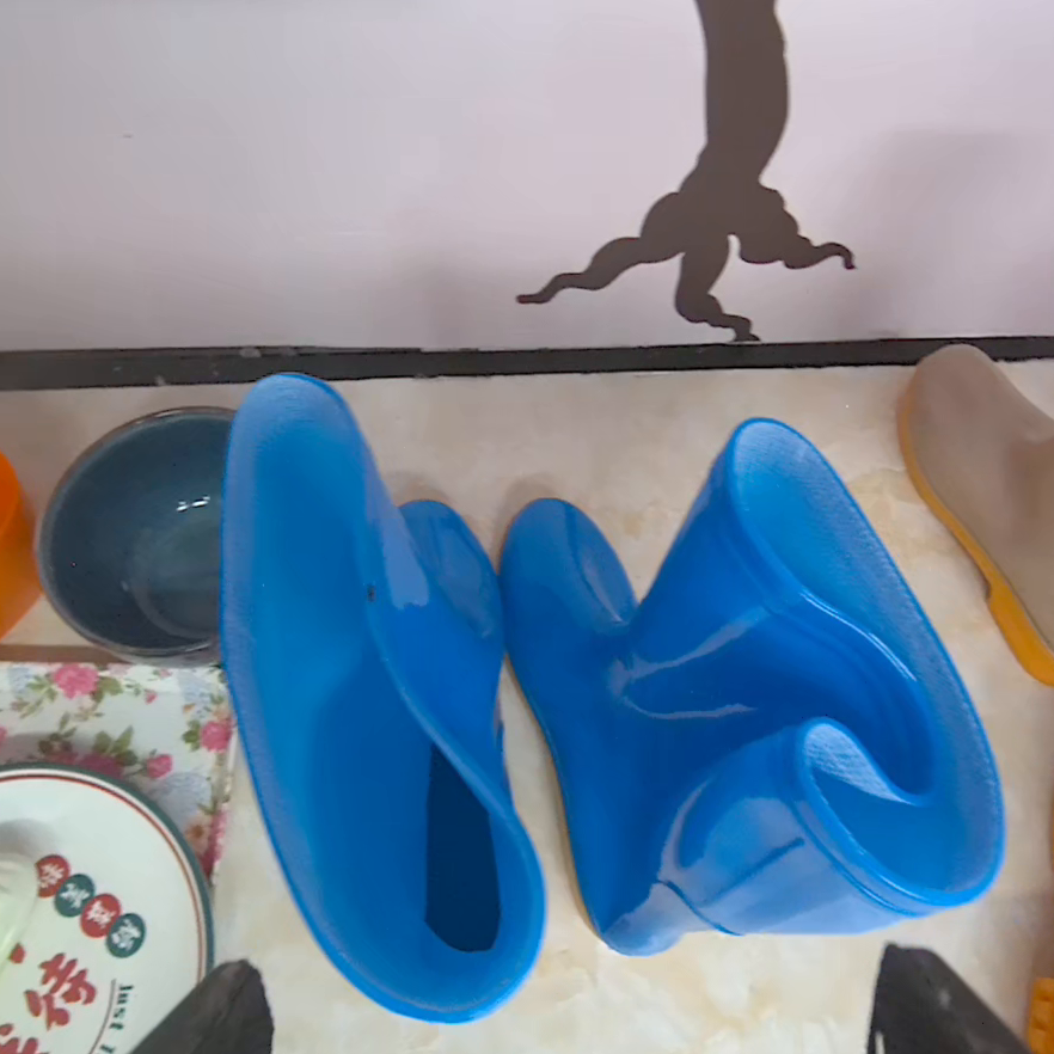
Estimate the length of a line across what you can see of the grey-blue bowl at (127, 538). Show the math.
Physical size ≈ 12.3 cm
Edges: (123, 655), (138, 418)
Size in the image = √((138 − 123)² + (655 − 418)²) = 237 px
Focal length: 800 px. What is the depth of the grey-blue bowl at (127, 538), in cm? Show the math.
Depth = focal length × physical size / size in the image = 800 × 12.3 / 237 = 41.5 cm
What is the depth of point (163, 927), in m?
0.387
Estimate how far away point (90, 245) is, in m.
0.485
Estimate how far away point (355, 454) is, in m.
0.219
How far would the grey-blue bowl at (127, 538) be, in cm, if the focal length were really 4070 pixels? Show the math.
Depth = focal length × physical size / size in the image = 4070 × 12.3 / 237 = 211.2 cm
